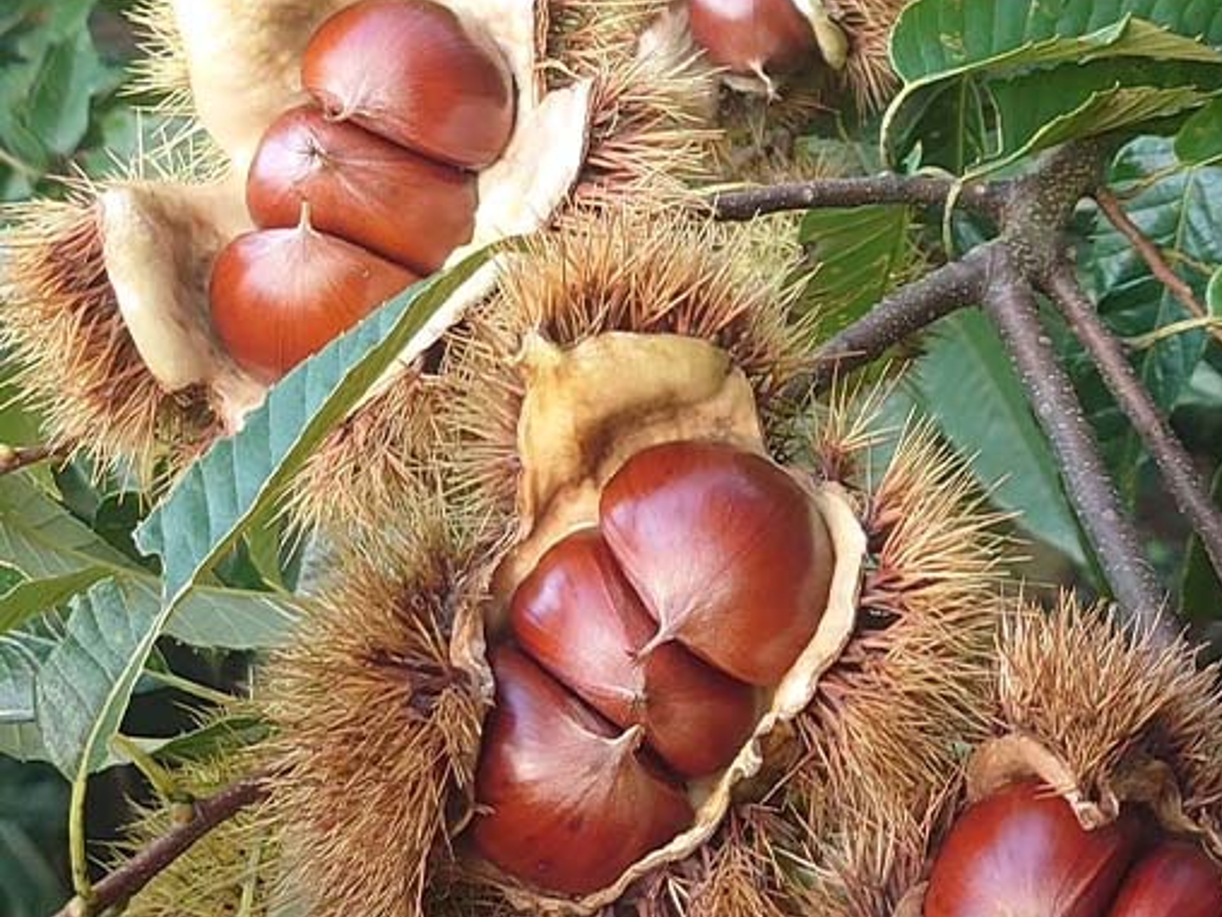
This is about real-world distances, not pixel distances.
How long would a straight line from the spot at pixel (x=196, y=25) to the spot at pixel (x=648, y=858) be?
15 cm
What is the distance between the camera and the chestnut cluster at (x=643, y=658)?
32 cm
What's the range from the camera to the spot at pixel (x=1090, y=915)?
31 cm
